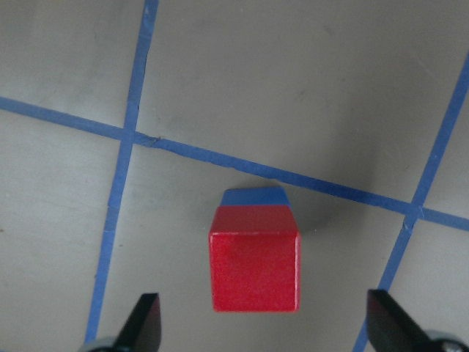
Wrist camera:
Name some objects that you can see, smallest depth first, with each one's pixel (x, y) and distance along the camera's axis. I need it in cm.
- red block: [254, 250], 18.5 cm
- blue block: [267, 196], 25.0 cm

